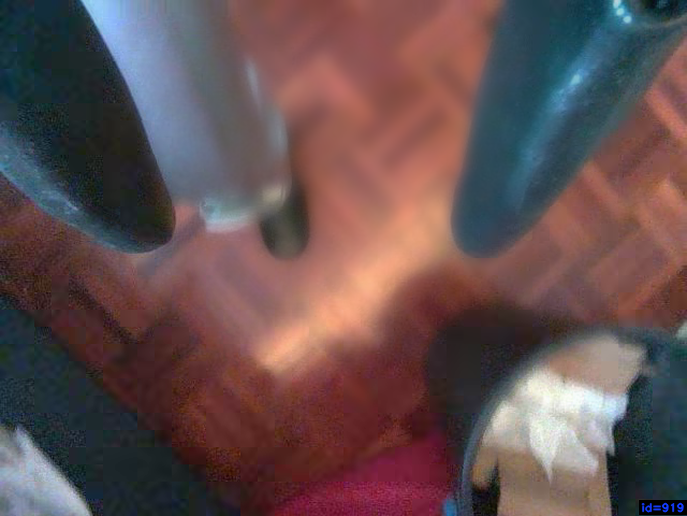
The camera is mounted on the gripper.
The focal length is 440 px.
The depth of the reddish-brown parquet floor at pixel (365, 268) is 634 millimeters.
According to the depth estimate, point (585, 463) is 500 millimeters from the camera.
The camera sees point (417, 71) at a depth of 612 millimeters.
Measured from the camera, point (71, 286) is 616 millimeters away.
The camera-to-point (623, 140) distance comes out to 633 millimeters.
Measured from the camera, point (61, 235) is 610 millimeters away.
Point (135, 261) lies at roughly 618 millimeters from the camera.
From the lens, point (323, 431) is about 656 millimeters away.
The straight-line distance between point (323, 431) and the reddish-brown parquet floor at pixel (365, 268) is 257 millimeters.
